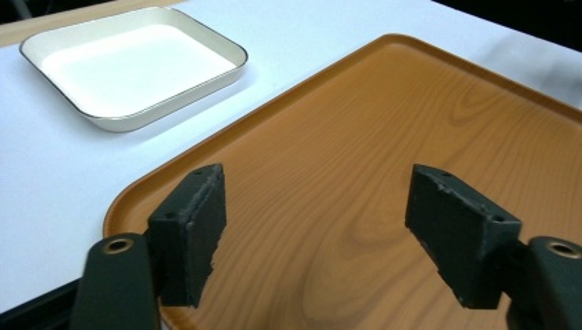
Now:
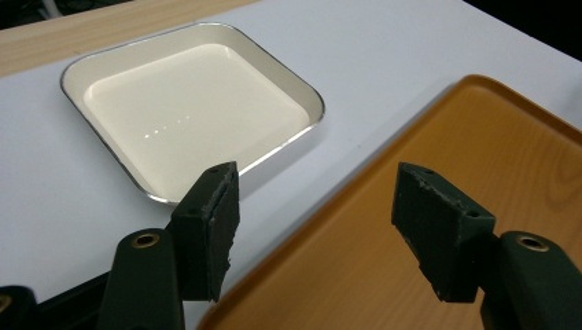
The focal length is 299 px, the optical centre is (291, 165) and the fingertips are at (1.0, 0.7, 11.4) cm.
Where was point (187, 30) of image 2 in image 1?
[136, 13]
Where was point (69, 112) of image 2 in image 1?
[29, 72]
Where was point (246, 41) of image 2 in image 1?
[185, 18]
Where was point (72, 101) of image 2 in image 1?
[31, 62]
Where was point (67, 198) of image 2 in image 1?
[21, 128]
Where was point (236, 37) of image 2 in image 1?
[177, 16]
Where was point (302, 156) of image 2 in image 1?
[230, 96]
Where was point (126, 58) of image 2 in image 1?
[82, 33]
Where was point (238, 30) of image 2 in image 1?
[178, 11]
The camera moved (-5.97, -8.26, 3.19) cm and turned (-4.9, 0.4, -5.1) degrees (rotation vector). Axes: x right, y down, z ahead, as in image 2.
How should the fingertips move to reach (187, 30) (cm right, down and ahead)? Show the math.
Match in image 1: (136, 13)
Lens distortion: small
Without the rotation = (136, 13) rotated by (4.9, -0.4, 5.1) degrees = (141, -36)
Parallax in y = -36 - 30 = -66 px
Pixels from centre = -36 - 165 = -201 px
Depth = (focal length * move down - pixels from centre * move ahead) / parallax = (299 * (-8.26) - (-201) * 3.19) / (-66) = (-2469.74 - (-641.19)) / (-66) = -1828.55 / (-66) = 27.7 cm
Right of the camera = (x - centre x) * depth / focal length = (187 - 291) * 27.7 / 299 = -9.6 cm
Down from the camera = (y - centre y) * depth / focal length = (30 - 165) * 27.7 / 299 = -12.5 cm
Offset = (right, down, depth) - fingertips = (-9.6, -12.5, 27.7) - (1.0, 0.7, 11.4) = (-10.6, -13.2, 16.3) cm
Is that point where the fingertips would close? no
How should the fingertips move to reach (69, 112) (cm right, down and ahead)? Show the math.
Match in image 1: (29, 72)
Lens distortion: small
Without the rotation = (29, 72) rotated by (4.9, -0.4, 5.1) degrees = (27, 18)
Parallax in y = 18 - 112 = -94 px
Pixels from centre = 18 - 165 = -147 px
Depth = (focal length * move down - pixels from centre * move ahead) / parallax = (299 * (-8.26) - (-147) * 3.19) / (-94) = (-2469.74 - (-468.93)) / (-94) = -2000.81 / (-94) = 21.3 cm
Right of the camera ≈ -16.0 cm
Down from the camera ≈ -3.8 cm
Offset = (right, down, depth) - fingertips = (-16.0, -3.8, 21.3) - (1.0, 0.7, 11.4) = (-17.0, -4.5, 9.9) cm
Is that point where the fingertips would close? no
